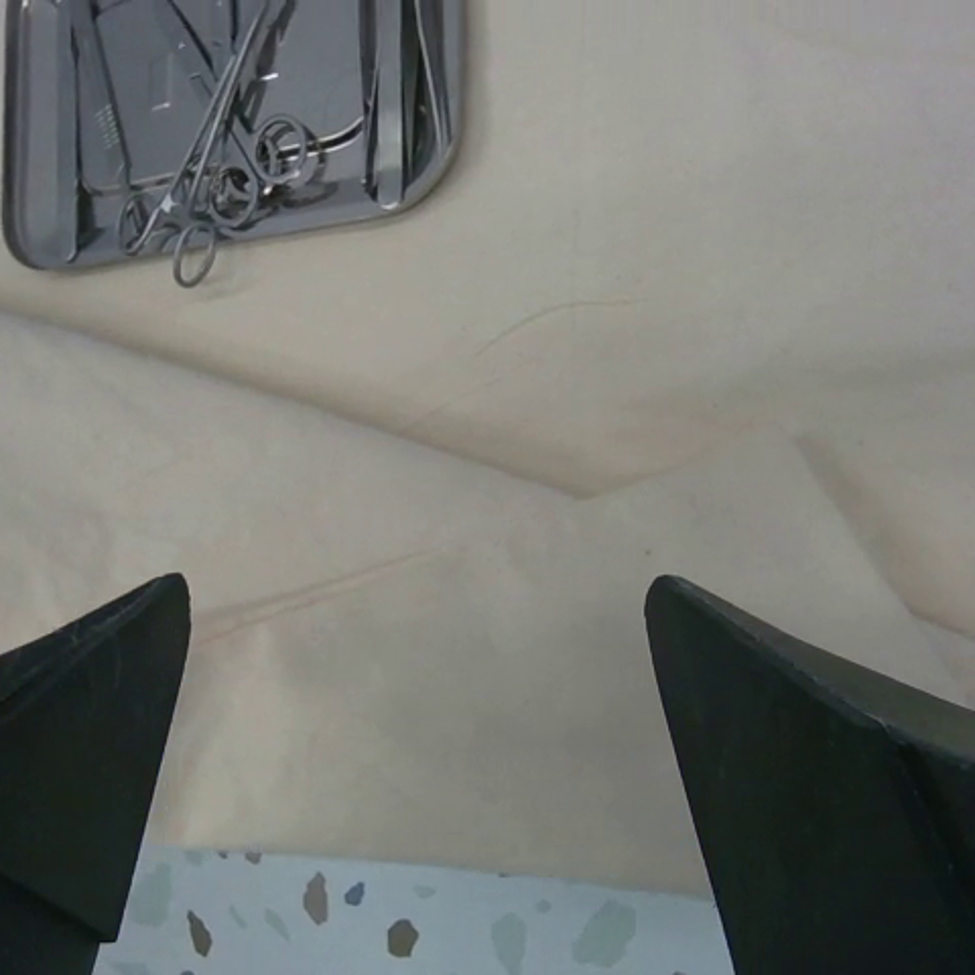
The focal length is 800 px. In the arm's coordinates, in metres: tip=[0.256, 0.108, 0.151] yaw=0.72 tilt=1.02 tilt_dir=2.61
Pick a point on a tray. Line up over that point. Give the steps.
Tray: pixel (323, 59)
Spot straight below the gripper: (598, 579)
Offset right in the image ≈ -0.106 m
Offset up in the image ≈ 0.206 m
Image right, in the arm's axes = (cos(yaw), sin(yaw)) = (cos(0.72), sin(0.72)) = (0.752, 0.659)
Image up, in the arm's axes = (-sin(yaw), cos(yaw)) = (-0.659, 0.752)
Move = offset right * image right + offset up * image up = -0.106 * (0.752, 0.659) + 0.206 * (-0.659, 0.752) = (-0.215, 0.085) m
New position = tip + move = (0.256, 0.108) + (-0.215, 0.085) = (0.041, 0.193) m
Distance to move = sqrt((-0.215)^2 + 0.085^2) = 0.231 m
Already lined up (within 0.02 m)? 0.231 >= 0.02, so no
